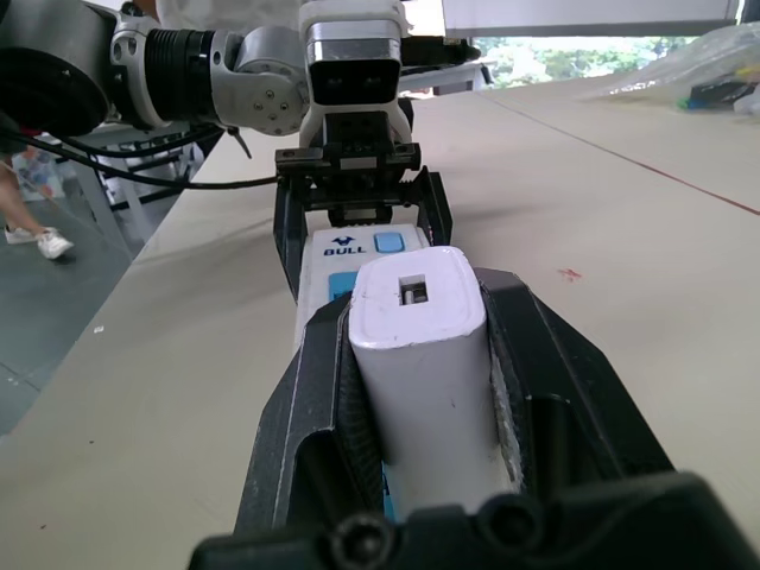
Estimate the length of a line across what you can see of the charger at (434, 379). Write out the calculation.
Physical span: about 2.0 cm
Edges: (367, 388), (489, 372)
Span in the image = sqrt((489 - 367)^2 + (388 - 372)^2) = 123 px
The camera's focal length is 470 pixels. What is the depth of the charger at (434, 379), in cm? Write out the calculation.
Distance = focal length * physical span / span in the image = 470 * 2.0 / 123 = 7.6 cm
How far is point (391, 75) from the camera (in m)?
0.212
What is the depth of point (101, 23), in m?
0.278
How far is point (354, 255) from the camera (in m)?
0.198
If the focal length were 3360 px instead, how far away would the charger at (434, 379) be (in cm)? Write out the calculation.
Distance = focal length * physical span / span in the image = 3360 * 2.0 / 123 = 54.6 cm
